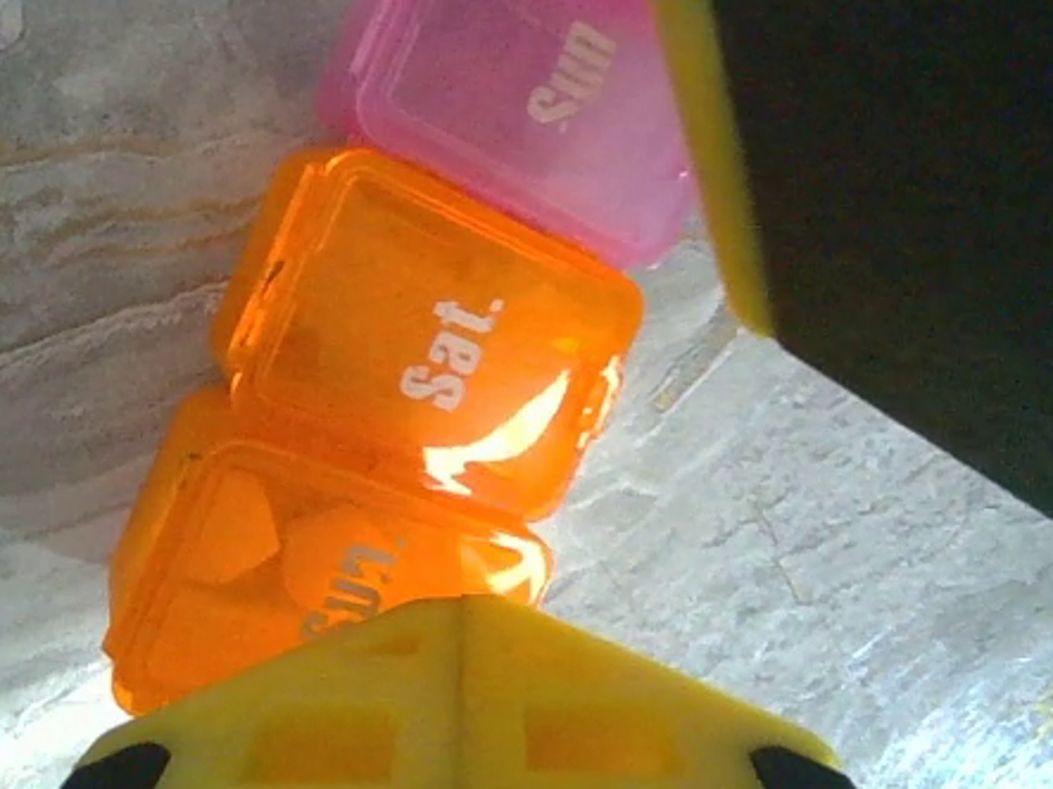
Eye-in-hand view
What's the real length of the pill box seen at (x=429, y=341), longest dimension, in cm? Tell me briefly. It comes to about 4.3 cm.
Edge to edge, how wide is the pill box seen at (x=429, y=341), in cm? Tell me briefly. Probably around 3.0 cm.
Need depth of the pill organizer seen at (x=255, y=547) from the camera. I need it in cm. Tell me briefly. The pill organizer seen at (x=255, y=547) sits about 9.3 cm away.
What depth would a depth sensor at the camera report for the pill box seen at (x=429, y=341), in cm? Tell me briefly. Looks like 9.3 cm.
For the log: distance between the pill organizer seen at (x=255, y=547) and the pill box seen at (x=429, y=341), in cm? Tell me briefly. I'd say 2.7 cm.
